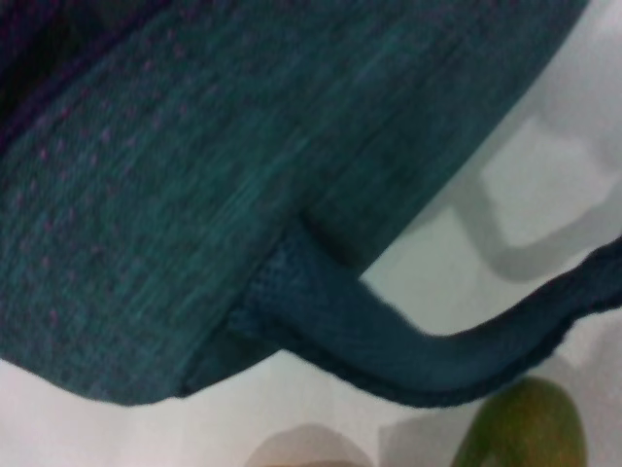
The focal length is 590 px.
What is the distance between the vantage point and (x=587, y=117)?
0.735 feet

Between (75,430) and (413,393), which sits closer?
(413,393)

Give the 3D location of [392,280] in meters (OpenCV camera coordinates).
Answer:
(0.030, 0.018, 0.235)

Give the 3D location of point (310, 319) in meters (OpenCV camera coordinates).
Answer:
(-0.001, 0.012, 0.087)

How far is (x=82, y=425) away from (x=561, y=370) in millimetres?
201

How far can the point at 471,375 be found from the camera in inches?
4.81

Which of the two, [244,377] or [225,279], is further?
[244,377]

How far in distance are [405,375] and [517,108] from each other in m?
0.160

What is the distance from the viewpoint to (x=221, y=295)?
0.282 ft

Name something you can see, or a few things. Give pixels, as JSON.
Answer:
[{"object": "blue bag", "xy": [242, 174]}]

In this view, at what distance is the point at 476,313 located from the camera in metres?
0.224

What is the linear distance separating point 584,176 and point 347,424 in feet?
0.428

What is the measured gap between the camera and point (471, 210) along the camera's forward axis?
0.756 feet

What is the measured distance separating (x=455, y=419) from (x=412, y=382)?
4.95 inches

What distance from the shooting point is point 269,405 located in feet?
0.792

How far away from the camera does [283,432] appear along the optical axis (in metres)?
0.238

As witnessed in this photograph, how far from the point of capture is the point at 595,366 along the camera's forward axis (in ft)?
0.690
